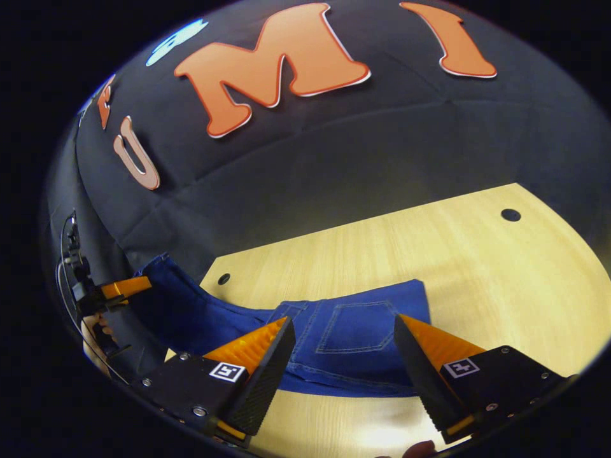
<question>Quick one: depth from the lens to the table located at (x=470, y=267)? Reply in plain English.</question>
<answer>Depth: 26 centimeters.</answer>
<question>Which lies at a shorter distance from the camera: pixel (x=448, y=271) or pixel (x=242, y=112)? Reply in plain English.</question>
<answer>Pixel (x=448, y=271) is closer.</answer>
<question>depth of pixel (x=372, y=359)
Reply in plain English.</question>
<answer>It's roughly 19 centimeters from the lens.</answer>
